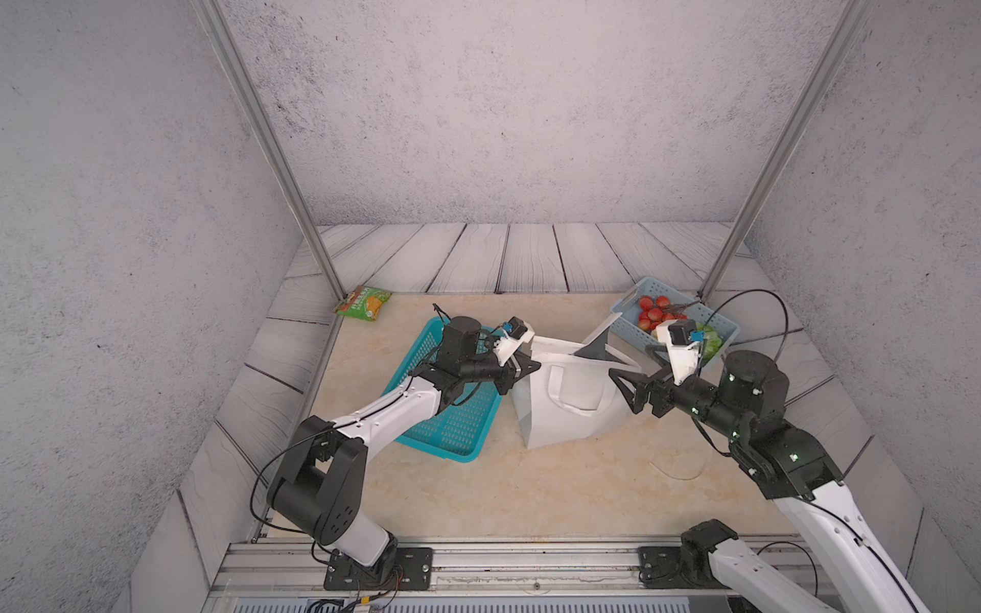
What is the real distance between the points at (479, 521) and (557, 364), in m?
0.366
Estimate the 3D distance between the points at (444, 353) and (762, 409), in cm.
47.2
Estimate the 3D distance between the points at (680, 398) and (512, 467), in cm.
45.5
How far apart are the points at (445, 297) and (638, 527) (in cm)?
82.5
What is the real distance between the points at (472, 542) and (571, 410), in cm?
34.1
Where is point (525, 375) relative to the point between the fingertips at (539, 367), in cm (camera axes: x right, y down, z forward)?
-3.1, 1.4, -1.7
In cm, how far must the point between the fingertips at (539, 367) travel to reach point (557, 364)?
3.9
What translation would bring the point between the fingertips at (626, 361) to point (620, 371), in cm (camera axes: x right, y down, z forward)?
-2.7, 1.0, -4.9
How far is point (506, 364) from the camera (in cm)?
72.8
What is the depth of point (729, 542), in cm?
63.7
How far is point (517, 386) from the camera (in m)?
0.923
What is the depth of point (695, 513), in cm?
81.6
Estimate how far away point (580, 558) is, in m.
0.760
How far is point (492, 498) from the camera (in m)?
0.838
